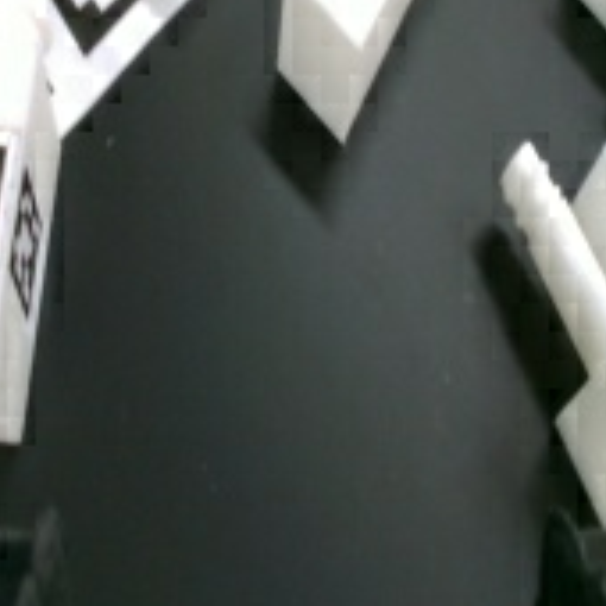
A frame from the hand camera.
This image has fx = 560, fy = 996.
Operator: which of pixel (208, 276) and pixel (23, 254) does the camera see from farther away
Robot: Pixel (208, 276) is farther.
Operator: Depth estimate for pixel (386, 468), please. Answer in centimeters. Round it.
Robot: Depth: 18 cm.
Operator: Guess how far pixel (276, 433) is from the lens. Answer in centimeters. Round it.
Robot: 18 cm or so.
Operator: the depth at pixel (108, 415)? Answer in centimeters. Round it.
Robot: 17 cm or so.
